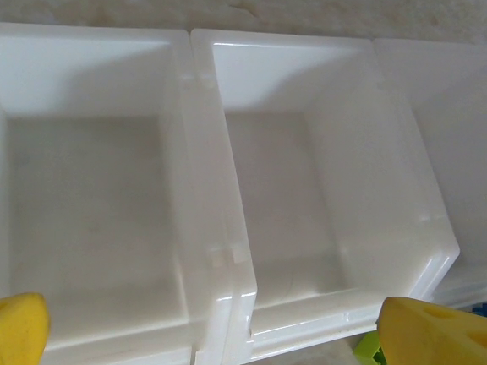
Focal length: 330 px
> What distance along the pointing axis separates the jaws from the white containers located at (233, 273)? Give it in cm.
4.8
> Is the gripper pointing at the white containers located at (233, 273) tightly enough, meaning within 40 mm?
Yes
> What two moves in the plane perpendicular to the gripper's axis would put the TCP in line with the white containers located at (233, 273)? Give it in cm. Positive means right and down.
(0.9, 2.6)
